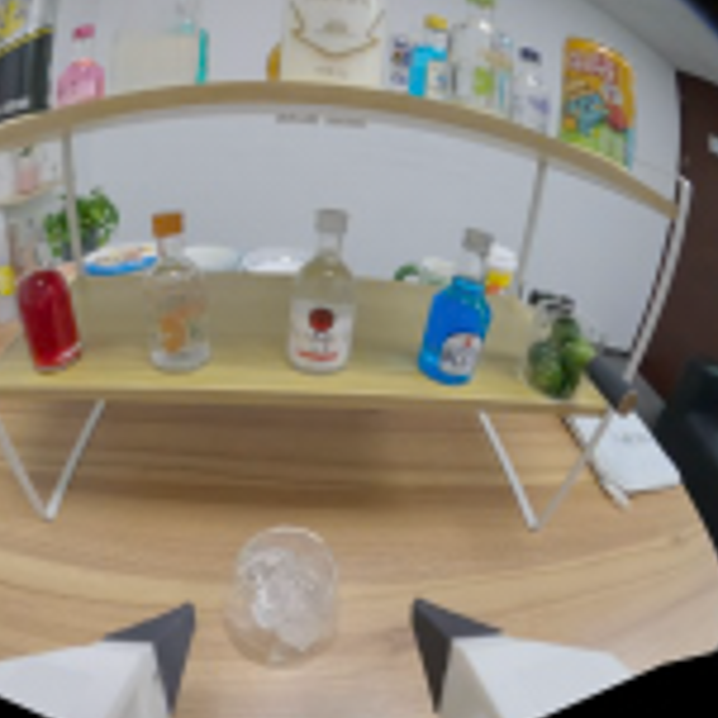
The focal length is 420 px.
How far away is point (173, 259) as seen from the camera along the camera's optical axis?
0.213 m

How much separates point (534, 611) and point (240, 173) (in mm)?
1996

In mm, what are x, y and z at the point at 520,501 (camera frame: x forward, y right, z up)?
(399, 176, -144)

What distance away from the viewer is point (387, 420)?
1.587ft

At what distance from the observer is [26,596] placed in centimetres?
21.1

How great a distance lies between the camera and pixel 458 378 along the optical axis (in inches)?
10.48

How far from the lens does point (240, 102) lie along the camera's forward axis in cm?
15.5

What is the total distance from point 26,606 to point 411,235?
213.4 centimetres

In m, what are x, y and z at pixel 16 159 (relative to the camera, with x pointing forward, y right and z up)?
(0.919, -1.109, 0.756)

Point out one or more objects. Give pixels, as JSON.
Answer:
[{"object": "glass", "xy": [282, 591]}]

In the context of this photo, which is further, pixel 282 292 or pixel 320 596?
pixel 282 292

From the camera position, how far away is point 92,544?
276 mm

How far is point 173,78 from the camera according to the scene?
0.504 feet

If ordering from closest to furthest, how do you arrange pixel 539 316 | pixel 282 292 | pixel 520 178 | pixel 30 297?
pixel 30 297
pixel 539 316
pixel 282 292
pixel 520 178

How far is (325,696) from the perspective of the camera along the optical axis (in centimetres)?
21.4

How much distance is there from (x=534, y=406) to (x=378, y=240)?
192.2 cm

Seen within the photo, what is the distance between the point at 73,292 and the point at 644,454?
2.400ft

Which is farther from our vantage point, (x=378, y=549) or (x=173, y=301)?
(x=378, y=549)
